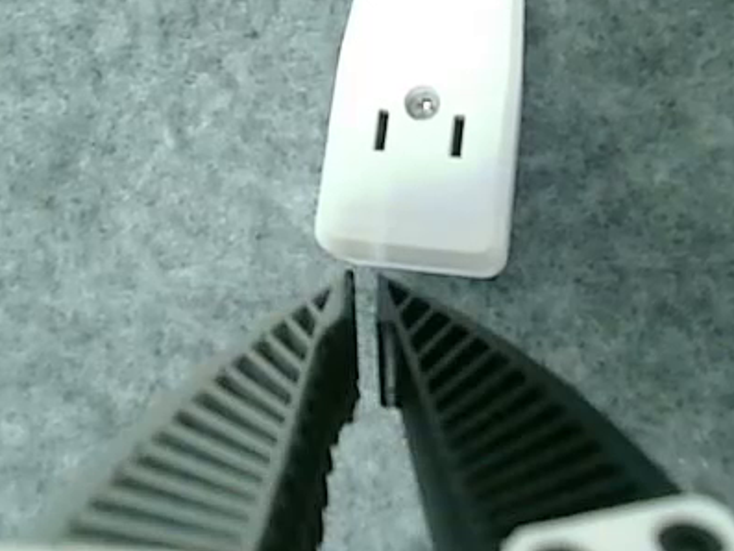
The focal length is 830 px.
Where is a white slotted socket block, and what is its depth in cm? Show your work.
Pixel: (418, 145)
Edges: (333, 89), (520, 110)
Size in pixels = √((520 − 333)² + (110 − 89)²) = 188 px
Actual size ≈ 3.0 cm
Depth = focal length × actual size ÷ size in pixels = 830 × 3.0 ÷ 188 = 13.2 cm
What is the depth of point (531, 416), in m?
0.093
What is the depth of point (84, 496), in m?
0.081
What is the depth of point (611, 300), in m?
0.145
